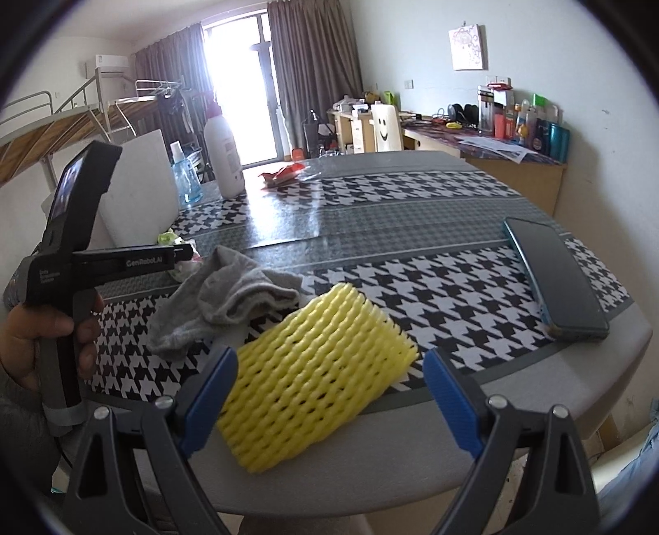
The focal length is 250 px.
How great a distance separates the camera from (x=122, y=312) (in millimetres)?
198

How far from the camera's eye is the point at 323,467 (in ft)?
0.32

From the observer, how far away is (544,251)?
175 mm

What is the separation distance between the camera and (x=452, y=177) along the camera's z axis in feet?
1.20

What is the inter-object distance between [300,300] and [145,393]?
138mm

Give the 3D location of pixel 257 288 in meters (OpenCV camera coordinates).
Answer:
(-0.046, 0.005, 0.155)

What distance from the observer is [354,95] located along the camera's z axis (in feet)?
9.48

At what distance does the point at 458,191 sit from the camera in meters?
0.32

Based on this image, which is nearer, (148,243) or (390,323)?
(390,323)

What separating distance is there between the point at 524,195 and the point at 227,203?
34.29 inches

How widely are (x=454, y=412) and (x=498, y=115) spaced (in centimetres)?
118.5

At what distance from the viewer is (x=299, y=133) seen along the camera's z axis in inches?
123.86

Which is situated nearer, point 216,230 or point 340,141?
point 216,230

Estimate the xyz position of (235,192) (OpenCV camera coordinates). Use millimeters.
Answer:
(-160, -149, 387)

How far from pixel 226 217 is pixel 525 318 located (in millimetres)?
361

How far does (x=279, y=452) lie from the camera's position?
0.09 m

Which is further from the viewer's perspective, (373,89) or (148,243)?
(373,89)
